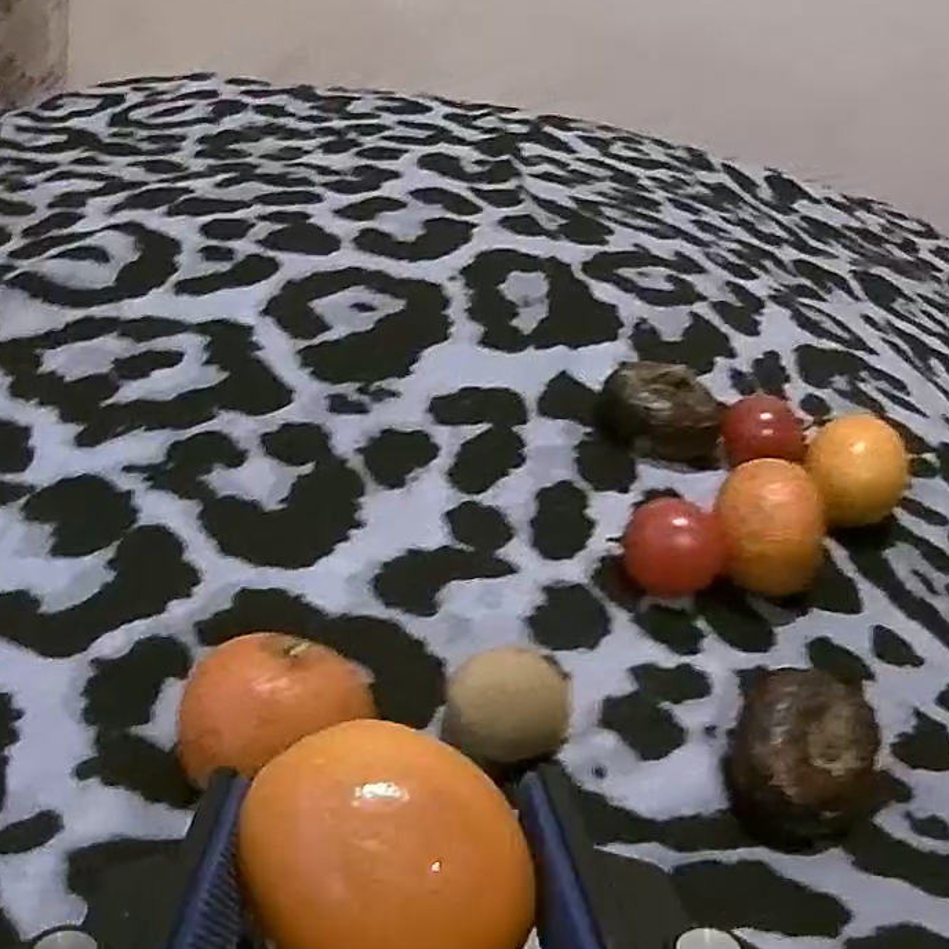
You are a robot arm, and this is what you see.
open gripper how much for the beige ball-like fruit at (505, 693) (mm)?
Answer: 27 millimeters.
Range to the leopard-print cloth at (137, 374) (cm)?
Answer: 26.6 centimeters.
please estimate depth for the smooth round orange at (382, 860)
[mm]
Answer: 92 millimeters.
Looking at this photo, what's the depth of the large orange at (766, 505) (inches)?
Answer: 8.5 inches.
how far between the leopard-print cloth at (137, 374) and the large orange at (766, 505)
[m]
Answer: 0.198 meters.
